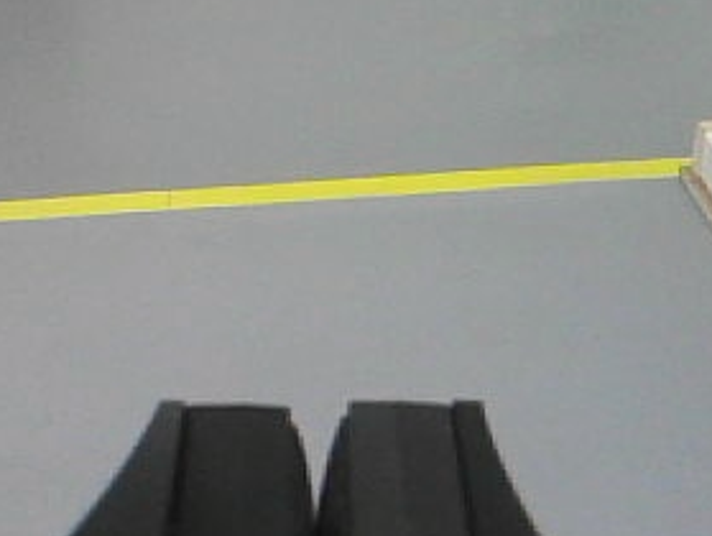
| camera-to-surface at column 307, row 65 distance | 2.20 meters |
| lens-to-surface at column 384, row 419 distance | 0.15 meters |
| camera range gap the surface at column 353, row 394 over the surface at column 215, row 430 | 1.31 meters |
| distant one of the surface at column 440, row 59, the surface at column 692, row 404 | the surface at column 440, row 59 |
